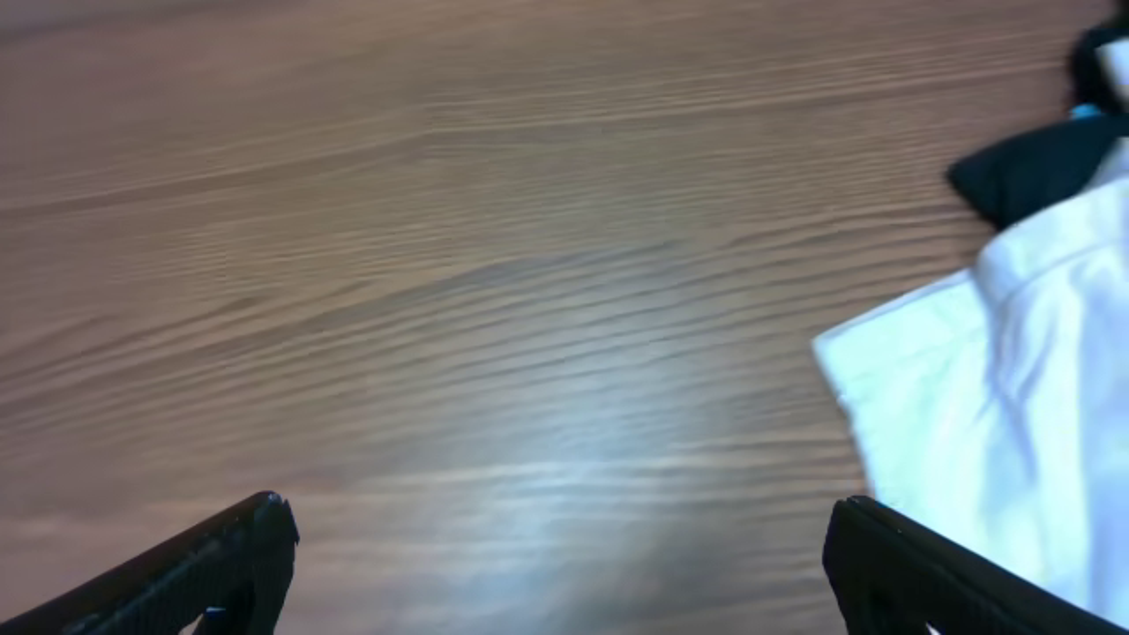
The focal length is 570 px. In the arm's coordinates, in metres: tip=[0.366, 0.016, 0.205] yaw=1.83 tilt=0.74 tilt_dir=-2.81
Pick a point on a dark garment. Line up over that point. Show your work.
Dark garment: at (1034, 168)
Going straight down, the gripper lands at: (588, 507)
Offset right in the image ≈ 0.249 m
Offset up in the image ≈ 0.179 m
Image right, in the arm's axes = (cos(yaw), sin(yaw)) = (cos(1.83), sin(1.83)) = (-0.256, 0.967)
Image up, in the arm's axes = (-sin(yaw), cos(yaw)) = (-0.967, -0.256)
Move = offset right × image right + offset up × image up = 0.249 × (-0.256, 0.967) + 0.179 × (-0.967, -0.256) = (-0.237, 0.195) m
Goal = tip + move = (0.366, 0.016) + (-0.237, 0.195) = (0.129, 0.211) m
Length of the move = √((-0.237)² + 0.195²) = 0.307 m
Lined up already (within 0.02 m)? 0.307 ≥ 0.02, so no
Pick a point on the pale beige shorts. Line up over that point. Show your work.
Pale beige shorts: at (1006, 406)
Going straight down, the gripper lands at: (588, 507)
Offset right in the image ≈ 0.214 m
Offset up in the image ≈ 0.049 m
Image right, in the arm's axes = (cos(yaw), sin(yaw)) = (cos(1.83), sin(1.83)) = (-0.256, 0.967)
Image up, in the arm's axes = (-sin(yaw), cos(yaw)) = (-0.967, -0.256)
Move = offset right × image right + offset up × image up = 0.214 × (-0.256, 0.967) + 0.049 × (-0.967, -0.256) = (-0.102, 0.194) m
Goal = tip + move = (0.366, 0.016) + (-0.102, 0.194) = (0.264, 0.210) m
Length of the move = √((-0.102)² + 0.194²) = 0.219 m
Lined up already (within 0.02 m)? 0.219 ≥ 0.02, so no
